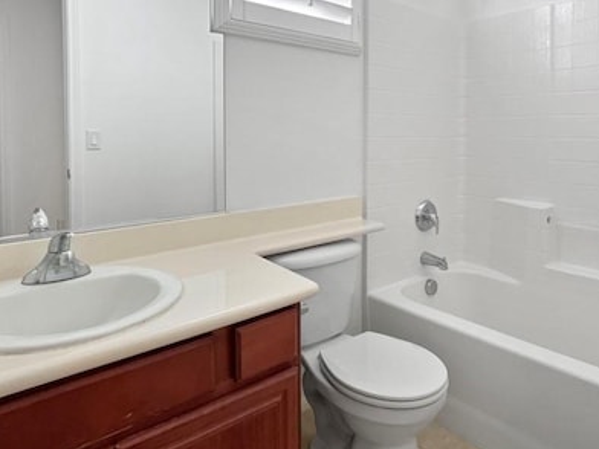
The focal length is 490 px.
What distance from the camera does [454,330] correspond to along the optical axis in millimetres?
1800

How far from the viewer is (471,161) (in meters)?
2.52

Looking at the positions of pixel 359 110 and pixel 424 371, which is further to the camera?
pixel 359 110

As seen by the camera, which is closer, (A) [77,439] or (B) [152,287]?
(A) [77,439]

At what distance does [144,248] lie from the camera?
150 centimetres

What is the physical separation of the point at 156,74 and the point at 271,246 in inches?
24.4

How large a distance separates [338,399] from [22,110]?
1.18 meters

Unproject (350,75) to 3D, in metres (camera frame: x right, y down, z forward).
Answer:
(0.22, -0.61, 2.06)

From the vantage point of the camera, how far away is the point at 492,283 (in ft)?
7.78

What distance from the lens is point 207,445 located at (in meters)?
1.03

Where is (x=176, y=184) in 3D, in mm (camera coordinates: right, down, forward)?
(-381, -121, 1591)

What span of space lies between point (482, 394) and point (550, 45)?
1.56 metres

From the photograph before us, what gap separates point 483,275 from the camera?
94.7 inches

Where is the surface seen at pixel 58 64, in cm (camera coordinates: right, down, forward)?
(-62, -41, 138)

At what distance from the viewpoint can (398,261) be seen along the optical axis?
7.45 ft

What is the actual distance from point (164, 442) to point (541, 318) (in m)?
1.87

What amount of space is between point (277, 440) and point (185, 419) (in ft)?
0.90

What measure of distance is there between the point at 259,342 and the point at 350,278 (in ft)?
2.43

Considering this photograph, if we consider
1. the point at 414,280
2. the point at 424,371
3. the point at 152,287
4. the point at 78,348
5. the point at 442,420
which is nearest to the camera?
the point at 78,348

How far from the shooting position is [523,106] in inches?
89.9

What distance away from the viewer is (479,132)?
2475 millimetres

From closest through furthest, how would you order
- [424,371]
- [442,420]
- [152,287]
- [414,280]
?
1. [152,287]
2. [424,371]
3. [442,420]
4. [414,280]
